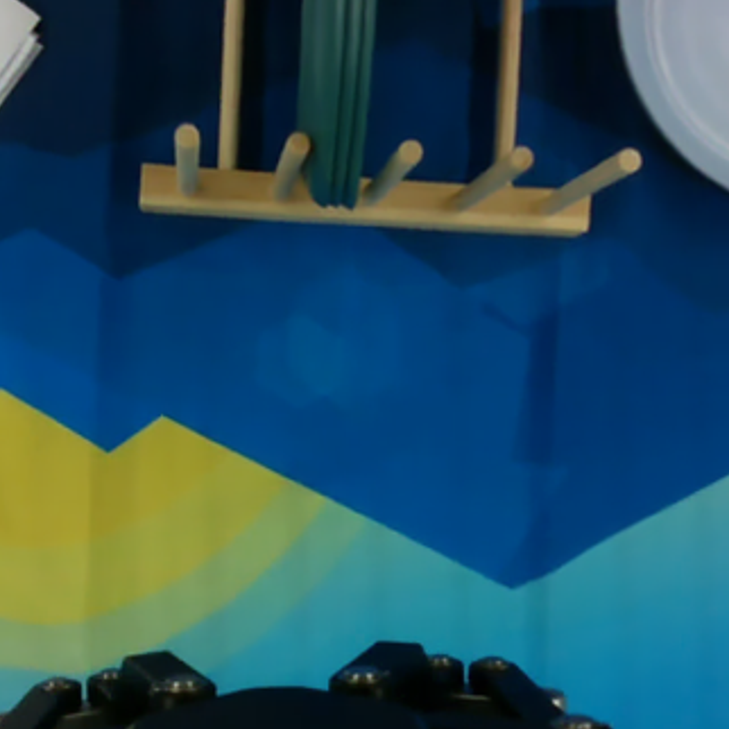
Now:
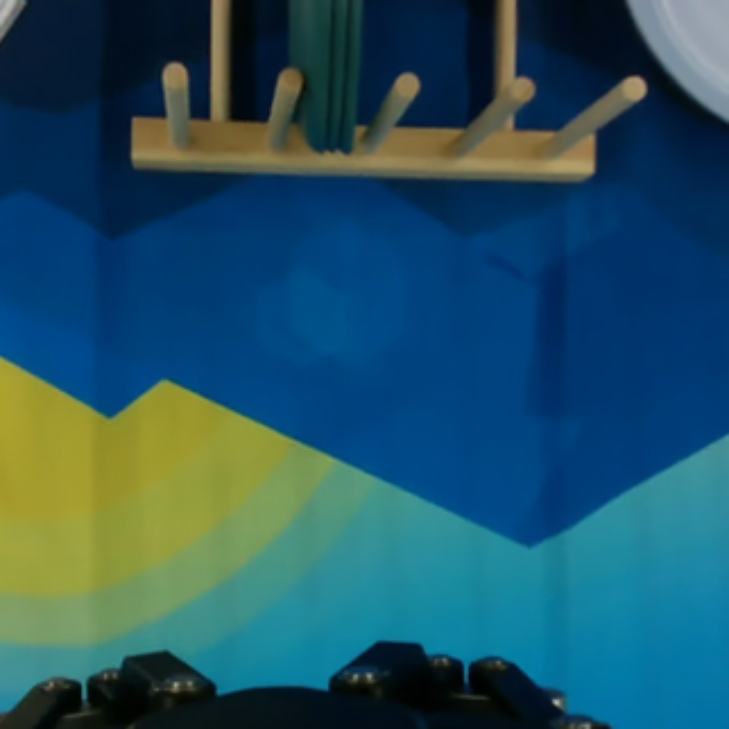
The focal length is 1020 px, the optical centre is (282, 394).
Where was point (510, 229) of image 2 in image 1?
[504, 280]
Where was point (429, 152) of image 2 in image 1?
[429, 206]
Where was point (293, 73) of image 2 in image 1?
[301, 137]
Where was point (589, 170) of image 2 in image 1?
[583, 228]
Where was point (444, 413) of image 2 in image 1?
[435, 457]
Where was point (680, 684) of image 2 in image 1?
[655, 728]
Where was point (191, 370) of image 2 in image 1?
[188, 407]
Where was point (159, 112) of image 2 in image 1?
[169, 161]
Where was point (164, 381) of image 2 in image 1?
[162, 418]
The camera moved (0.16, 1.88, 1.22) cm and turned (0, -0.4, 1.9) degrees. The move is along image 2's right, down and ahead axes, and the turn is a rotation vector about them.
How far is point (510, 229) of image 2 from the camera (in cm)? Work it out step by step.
Match in image 1: (504, 280)
Lens distortion: small
With the camera's turn undone = (504, 280) rotated by (0, 0.4, -1.9) degrees = (508, 272)
Disparity in y = 272 − 229 = 43 px
Pixels from centre = 272 − 394 = -122 px
Depth = (focal length × move down − pixels from centre × move ahead) ÷ disparity = (1020 × 1.88 − (-122) × 1.22) ÷ 43 = (1917.6 − (-148.84)) ÷ 43 = 2066.44 ÷ 43 = 48.1 cm
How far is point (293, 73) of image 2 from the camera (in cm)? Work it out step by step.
Match in image 1: (301, 137)
Lens distortion: small
With the camera's turn undone = (301, 137) rotated by (0, 0.4, -1.9) degrees = (300, 136)
Disparity in y = 136 − 73 = 63 px
Pixels from centre = 136 − 394 = -258 px
Depth = (focal length × move down − pixels from centre × move ahead) ÷ disparity = (1020 × 1.88 − (-258) × 1.22) ÷ 63 = (1917.6 − (-314.76)) ÷ 63 = 2232.36 ÷ 63 = 35.4 cm
